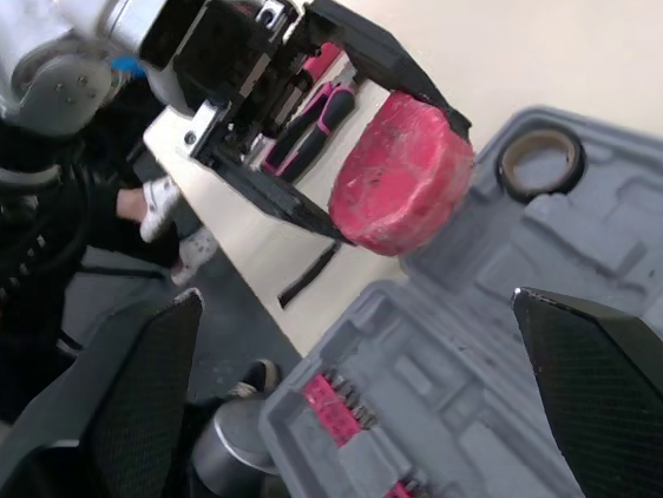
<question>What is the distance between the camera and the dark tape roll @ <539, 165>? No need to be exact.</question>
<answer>25 cm</answer>
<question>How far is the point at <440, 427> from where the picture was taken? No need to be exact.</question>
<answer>22 cm</answer>
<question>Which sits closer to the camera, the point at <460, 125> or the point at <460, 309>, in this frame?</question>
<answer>The point at <460, 125></answer>
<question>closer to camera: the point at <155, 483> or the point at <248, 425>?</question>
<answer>The point at <155, 483></answer>
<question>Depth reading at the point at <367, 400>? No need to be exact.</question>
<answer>25 cm</answer>
